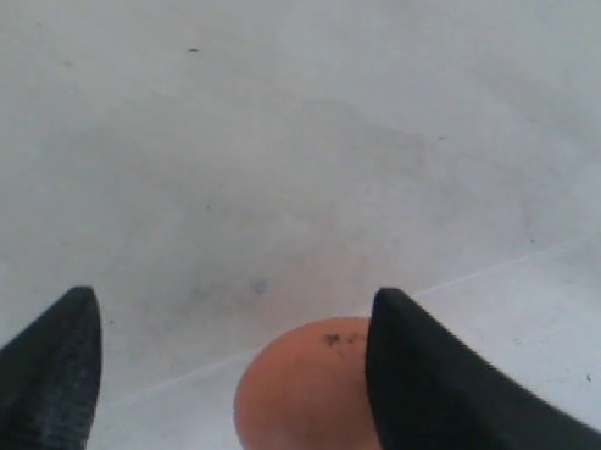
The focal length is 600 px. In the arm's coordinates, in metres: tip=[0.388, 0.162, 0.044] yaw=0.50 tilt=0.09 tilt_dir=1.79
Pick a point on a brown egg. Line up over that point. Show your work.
Brown egg: at (304, 417)
Where the gripper would land: (232, 245)
Gap right in the image ≈ 0.013 m
Gap up in the image ≈ -0.017 m
Image right, in the arm's axes = (cos(yaw), sin(yaw)) = (cos(0.50), sin(0.50)) = (0.878, 0.479)
Image up, in the arm's axes = (-sin(yaw), cos(yaw)) = (-0.479, 0.878)
Move = gap right × image right + gap up × image up = 0.013 × (0.878, 0.479) + (-0.017) × (-0.479, 0.878) = (0.020, -0.009) m
Goal = tip + move = (0.388, 0.162) + (0.020, -0.009) = (0.408, 0.153) m
Distance to move = √(0.020² + (-0.009)²) = 0.022 m
Already lined up (within 0.02 m)? 0.022 ≥ 0.02, so no
